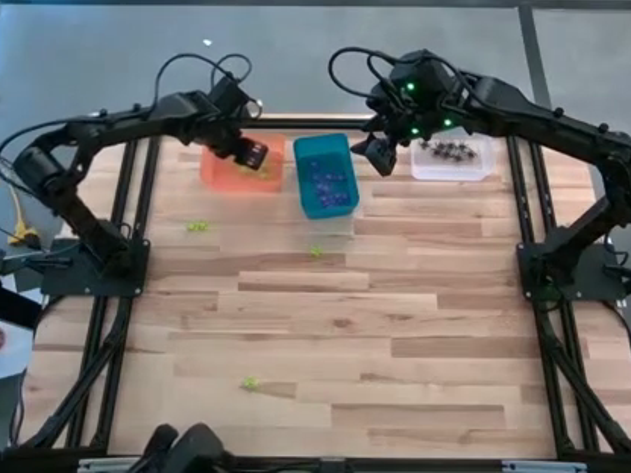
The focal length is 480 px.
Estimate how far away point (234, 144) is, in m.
1.000
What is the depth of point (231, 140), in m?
0.985
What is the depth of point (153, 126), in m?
0.796
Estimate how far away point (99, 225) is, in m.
0.858
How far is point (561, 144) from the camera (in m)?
0.666
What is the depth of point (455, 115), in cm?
68.1
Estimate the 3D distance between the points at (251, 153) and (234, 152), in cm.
4.8
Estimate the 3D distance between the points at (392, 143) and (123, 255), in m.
0.561
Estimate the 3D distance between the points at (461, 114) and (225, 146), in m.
0.494
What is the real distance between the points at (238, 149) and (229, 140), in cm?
3.1
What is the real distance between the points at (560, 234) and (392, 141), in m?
0.385
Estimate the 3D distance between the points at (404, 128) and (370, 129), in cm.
11.5
